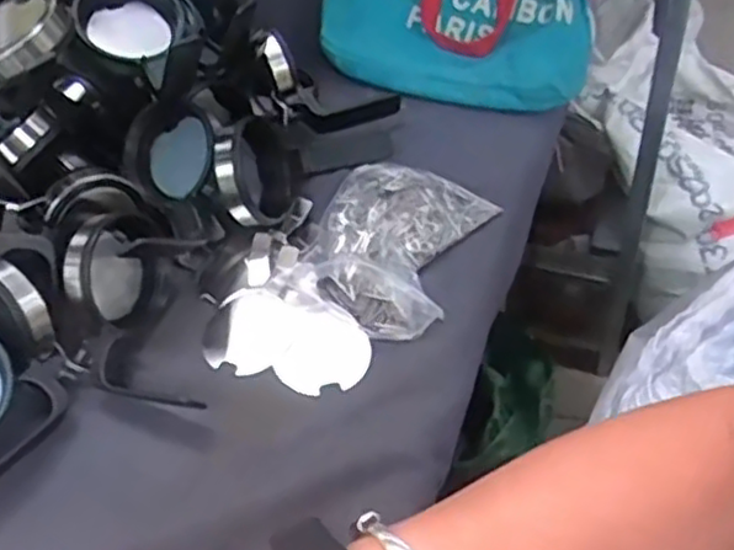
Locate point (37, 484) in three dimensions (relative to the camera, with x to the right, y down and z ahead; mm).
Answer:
(-170, 108, 426)

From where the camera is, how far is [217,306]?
1.648 feet

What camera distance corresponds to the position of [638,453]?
1.086ft

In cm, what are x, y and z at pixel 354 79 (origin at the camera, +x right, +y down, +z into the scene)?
(-1.1, -16.1, 66.5)

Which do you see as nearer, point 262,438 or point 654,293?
point 262,438

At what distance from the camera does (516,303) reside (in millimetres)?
1067

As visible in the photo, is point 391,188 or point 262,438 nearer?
point 262,438

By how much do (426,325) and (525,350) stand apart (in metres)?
0.484

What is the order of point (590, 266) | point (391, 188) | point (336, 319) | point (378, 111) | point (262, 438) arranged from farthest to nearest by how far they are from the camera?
point (590, 266)
point (378, 111)
point (391, 188)
point (336, 319)
point (262, 438)

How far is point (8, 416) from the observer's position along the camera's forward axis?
0.438 m

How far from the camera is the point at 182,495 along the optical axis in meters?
0.414

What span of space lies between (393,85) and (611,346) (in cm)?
55.7

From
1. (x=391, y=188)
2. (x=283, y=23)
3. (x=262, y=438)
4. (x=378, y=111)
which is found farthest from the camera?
(x=283, y=23)

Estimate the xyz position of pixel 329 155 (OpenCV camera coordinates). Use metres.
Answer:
(-0.027, -0.087, 0.587)

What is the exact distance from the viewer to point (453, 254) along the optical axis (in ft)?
1.710

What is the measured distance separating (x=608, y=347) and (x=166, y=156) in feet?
2.299

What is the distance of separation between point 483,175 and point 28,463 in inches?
13.46

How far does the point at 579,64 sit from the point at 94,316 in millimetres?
394

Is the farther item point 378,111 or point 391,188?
point 378,111

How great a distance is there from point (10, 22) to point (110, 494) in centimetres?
27.6

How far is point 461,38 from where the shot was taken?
2.079 ft

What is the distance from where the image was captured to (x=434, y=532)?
0.314 metres

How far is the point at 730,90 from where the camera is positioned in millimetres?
1049
